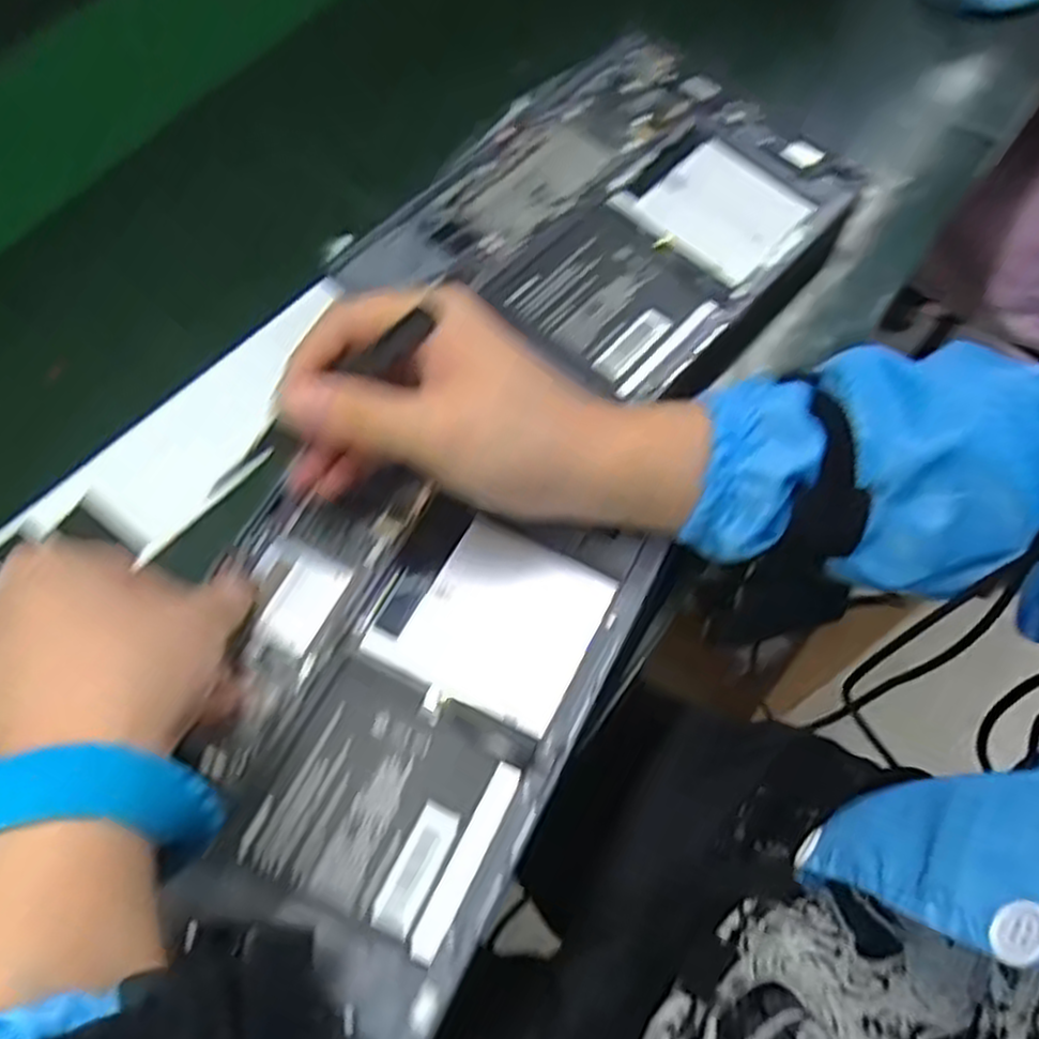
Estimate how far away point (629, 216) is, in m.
0.428
